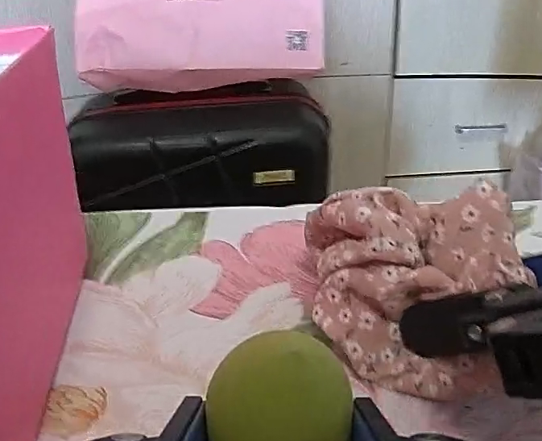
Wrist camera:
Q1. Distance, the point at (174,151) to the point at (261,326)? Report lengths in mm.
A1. ~517 millimeters

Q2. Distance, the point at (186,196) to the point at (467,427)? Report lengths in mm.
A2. ~595 millimeters

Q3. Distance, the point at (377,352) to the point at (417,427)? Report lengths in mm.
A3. ~30 millimeters

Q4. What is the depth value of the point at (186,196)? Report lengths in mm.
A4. ~750 millimeters

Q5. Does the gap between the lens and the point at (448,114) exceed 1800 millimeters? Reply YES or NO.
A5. NO

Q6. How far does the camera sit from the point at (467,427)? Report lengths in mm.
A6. ~189 millimeters

